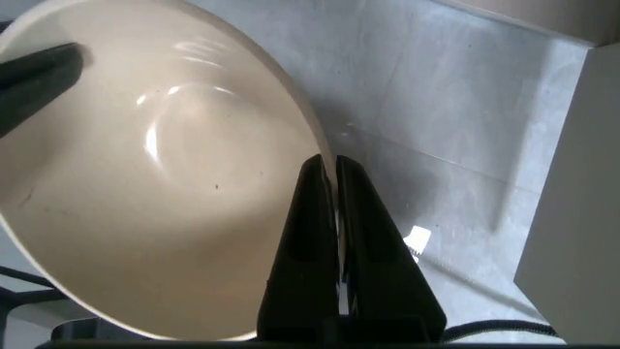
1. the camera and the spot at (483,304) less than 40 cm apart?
No
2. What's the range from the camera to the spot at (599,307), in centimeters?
38.3 cm
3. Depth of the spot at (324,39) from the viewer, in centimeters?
63.8 cm
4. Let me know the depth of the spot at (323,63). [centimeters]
65.0 cm
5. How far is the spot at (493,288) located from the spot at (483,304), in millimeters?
46 mm
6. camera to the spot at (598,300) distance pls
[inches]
15.2 in
